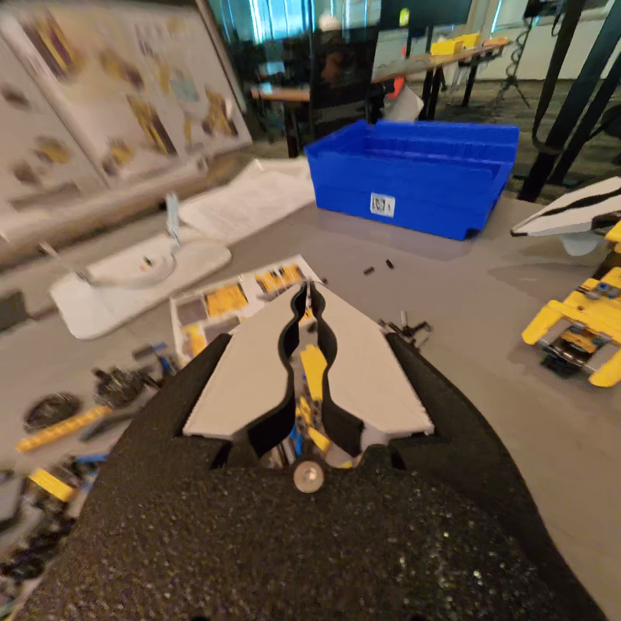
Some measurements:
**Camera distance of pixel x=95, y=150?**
That's 239 millimetres.

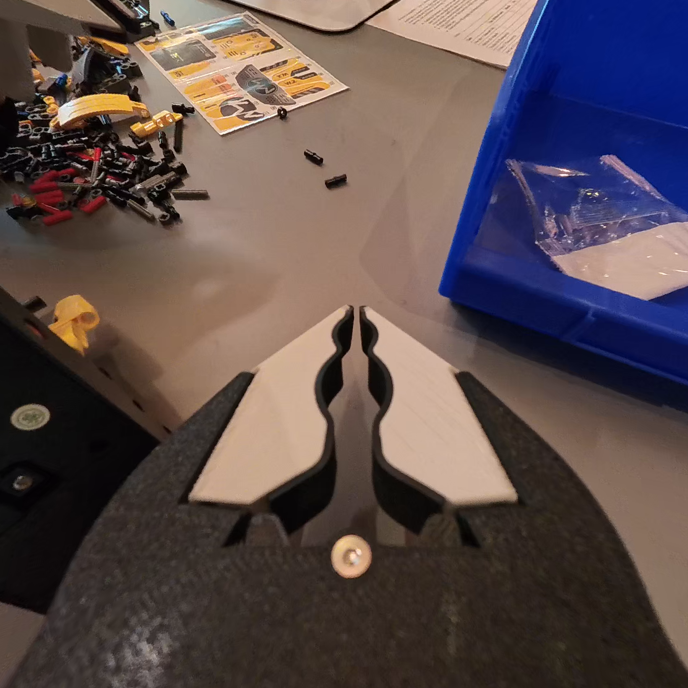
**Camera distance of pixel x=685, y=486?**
That's 149 millimetres.

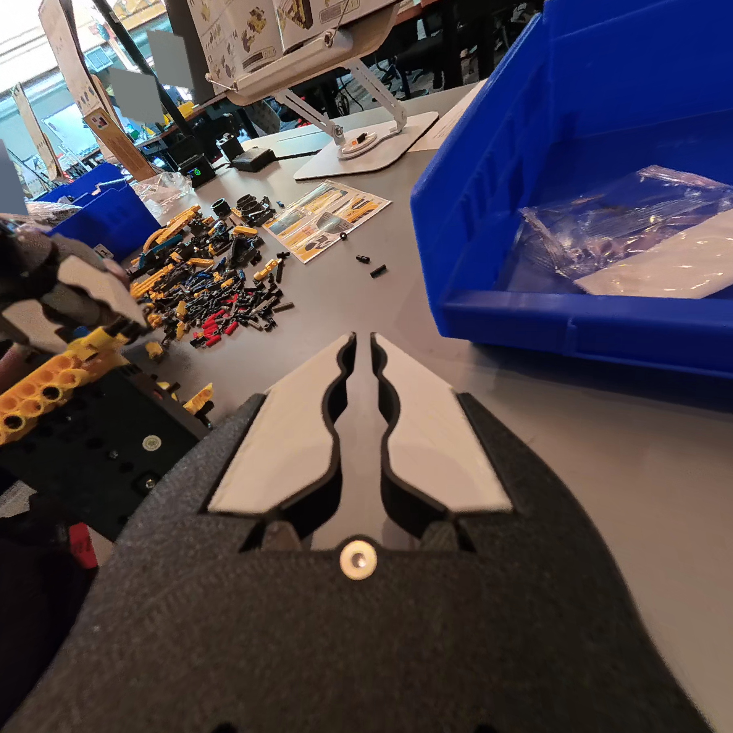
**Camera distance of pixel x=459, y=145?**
That's 157 millimetres.

